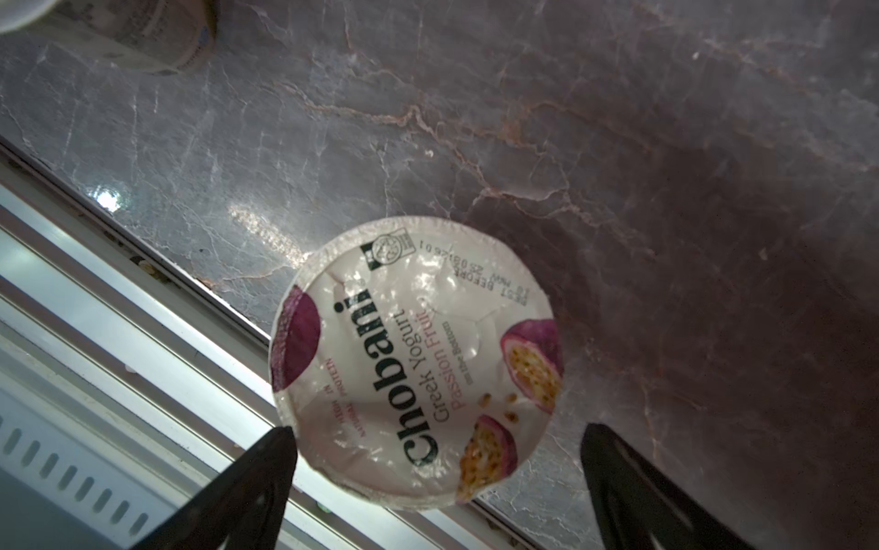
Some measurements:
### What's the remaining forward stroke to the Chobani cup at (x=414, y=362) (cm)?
0.6 cm

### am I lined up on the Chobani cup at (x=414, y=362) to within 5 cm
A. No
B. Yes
B.

